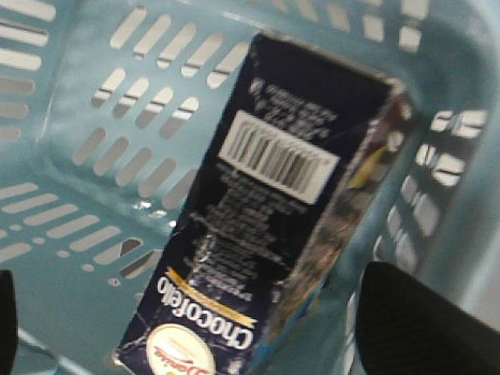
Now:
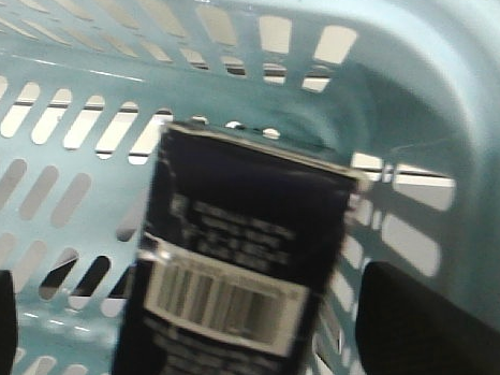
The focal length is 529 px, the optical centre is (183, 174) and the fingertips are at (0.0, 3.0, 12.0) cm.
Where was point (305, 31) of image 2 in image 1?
out of view
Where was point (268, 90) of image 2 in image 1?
[370, 47]
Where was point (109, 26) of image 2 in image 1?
out of view
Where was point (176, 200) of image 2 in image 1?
[255, 82]
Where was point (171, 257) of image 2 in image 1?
[243, 121]
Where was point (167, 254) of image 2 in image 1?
[242, 119]
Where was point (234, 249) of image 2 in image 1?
[289, 121]
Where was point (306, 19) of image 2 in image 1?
out of view
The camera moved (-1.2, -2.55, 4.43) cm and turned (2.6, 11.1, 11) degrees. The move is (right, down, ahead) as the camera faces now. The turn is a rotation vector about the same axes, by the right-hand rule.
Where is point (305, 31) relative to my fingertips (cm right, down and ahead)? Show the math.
Same point in image 1: out of view, so can't triangulate
Estimated depth ~ 13.4 cm
Right of the camera = (x - centre x) * depth / focal length = (305 - 183) * 13.4 / 529 = 3.1 cm
Down from the camera = (y - centre y) * depth / focal length = (31 - 174) * 13.4 / 529 = -3.6 cm
Offset = (right, down, depth) - fingertips = (3.1, -3.6, 13.4) - (0.0, 3.0, 12.0) = (3.1, -6.6, 1.4) cm
Would closing now pinch that exact spot? no
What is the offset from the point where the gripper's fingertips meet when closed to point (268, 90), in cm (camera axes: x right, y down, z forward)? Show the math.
Same point in image 1: (370, 47)
Lens distortion: small
With the camera's turn undone = (370, 47) rotated by (-2.6, -11.1, -11) degrees = (237, 55)
Parallax in y = 55 - 90 = -35 px
Pixels from centre = 55 - 174 = -119 px
Depth = (focal length * move down - pixels from centre * move ahead) / parallax = (529 * (-2.55) - (-119) * 4.43) / (-35) = (-1348.95 - (-527.17)) / (-35) = -821.78 / (-35) = 23.5 cm
Right of the camera = (x - centre x) * depth / focal length = (268 - 183) * 23.5 / 529 = 3.8 cm
Down from the camera = (y - centre y) * depth / focal length = (90 - 174) * 23.5 / 529 = -3.7 cm
Offset = (right, down, depth) - fingertips = (3.8, -3.7, 23.5) - (0.0, 3.0, 12.0) = (3.8, -6.7, 11.5) cm
Would closing now pinch that exact spot? no
